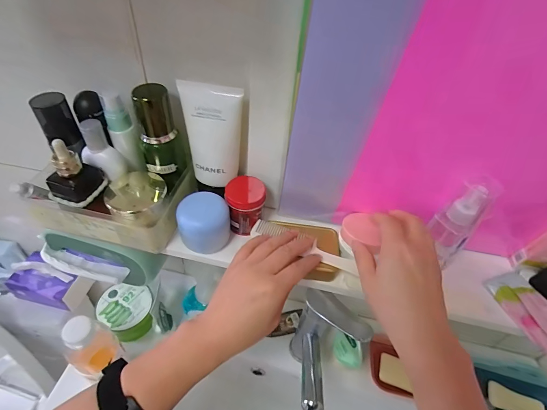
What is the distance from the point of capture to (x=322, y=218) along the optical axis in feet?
1.353

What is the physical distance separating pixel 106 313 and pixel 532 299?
24.31 inches

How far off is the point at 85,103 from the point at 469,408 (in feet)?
1.538

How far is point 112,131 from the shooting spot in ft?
1.163

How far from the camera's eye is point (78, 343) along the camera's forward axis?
0.388 meters

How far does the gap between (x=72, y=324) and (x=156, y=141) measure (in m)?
0.269

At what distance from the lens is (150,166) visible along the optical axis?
0.375 metres

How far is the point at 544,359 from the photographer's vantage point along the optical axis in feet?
1.910

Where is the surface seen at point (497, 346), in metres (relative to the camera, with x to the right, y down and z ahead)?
(0.393, 0.251, 0.586)

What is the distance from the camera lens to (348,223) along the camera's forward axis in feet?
1.221

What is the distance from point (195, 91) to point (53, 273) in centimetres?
58.8

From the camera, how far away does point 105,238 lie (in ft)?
1.230

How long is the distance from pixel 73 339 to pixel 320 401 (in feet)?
1.087

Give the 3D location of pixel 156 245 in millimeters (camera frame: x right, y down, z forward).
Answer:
(-143, 50, 362)

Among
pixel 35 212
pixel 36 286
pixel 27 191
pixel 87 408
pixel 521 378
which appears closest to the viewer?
pixel 87 408

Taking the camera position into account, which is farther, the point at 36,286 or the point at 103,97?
the point at 36,286

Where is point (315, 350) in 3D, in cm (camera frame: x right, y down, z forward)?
(6.3, 22.2, 47.7)

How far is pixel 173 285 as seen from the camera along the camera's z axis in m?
0.630

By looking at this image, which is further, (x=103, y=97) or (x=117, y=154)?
(x=117, y=154)

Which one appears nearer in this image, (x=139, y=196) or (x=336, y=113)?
(x=336, y=113)

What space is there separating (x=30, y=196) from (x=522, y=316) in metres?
0.561

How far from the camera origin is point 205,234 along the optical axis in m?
0.356

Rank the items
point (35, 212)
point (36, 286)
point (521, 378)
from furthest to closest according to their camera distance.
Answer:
point (36, 286) → point (521, 378) → point (35, 212)
